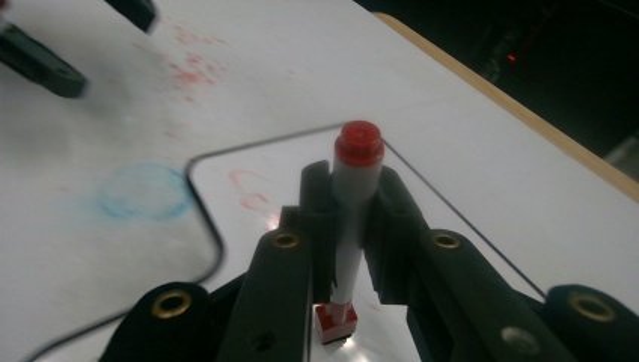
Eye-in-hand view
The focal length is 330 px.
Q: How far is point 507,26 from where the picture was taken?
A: Around 1.660 m
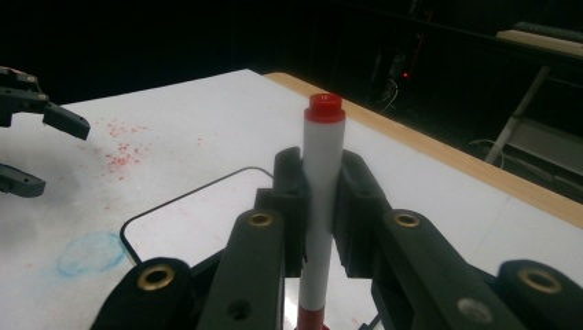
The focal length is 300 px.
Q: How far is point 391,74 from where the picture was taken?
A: Around 1.908 m
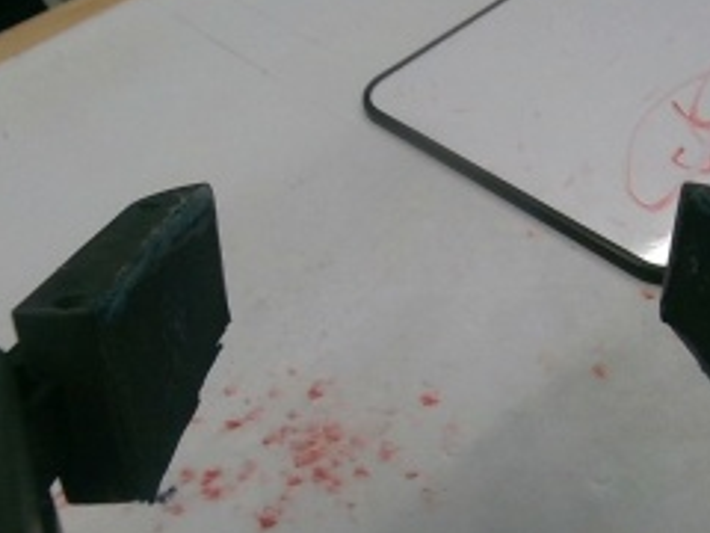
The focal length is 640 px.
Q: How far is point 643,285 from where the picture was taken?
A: Around 0.176 m
